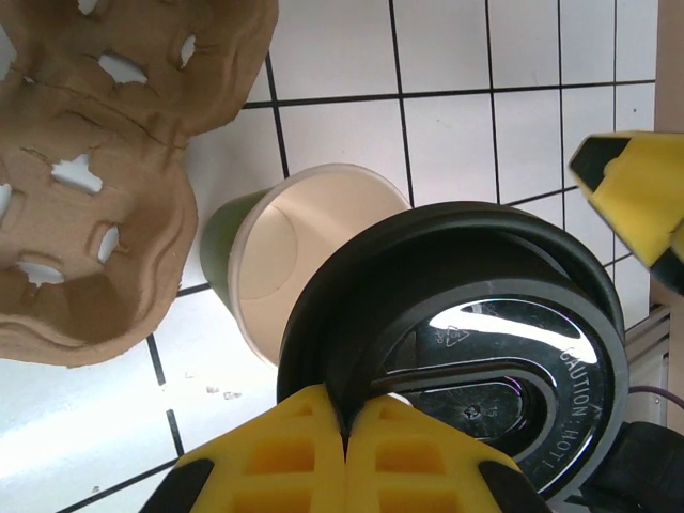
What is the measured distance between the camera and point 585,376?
0.309ft

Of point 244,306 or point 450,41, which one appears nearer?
point 244,306

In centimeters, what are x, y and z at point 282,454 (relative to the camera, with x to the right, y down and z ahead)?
(-1.0, 3.3, 7.2)

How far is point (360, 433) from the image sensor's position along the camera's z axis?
0.235 feet

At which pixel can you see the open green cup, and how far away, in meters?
[304, 250], 0.280 meters

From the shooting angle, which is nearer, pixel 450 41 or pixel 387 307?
pixel 387 307

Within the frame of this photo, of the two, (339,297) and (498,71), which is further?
(498,71)

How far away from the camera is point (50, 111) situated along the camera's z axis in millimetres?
172

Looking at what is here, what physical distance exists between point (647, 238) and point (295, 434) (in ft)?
0.574

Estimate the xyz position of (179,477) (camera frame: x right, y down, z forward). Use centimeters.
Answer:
(-2.3, 3.1, 6.0)

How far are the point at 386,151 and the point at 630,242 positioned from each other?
0.564ft

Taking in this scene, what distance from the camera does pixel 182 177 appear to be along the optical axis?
0.645 feet

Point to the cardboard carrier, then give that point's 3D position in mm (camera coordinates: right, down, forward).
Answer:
[95,182], at (-124, -39, 213)

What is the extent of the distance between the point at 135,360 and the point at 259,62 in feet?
0.565

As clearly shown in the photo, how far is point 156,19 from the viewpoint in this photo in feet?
0.708

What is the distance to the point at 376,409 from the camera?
0.265ft

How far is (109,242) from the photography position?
0.719ft

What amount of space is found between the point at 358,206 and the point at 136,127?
0.341ft

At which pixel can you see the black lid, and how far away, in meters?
[482,321], 0.085 meters

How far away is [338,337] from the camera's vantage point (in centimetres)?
8.7
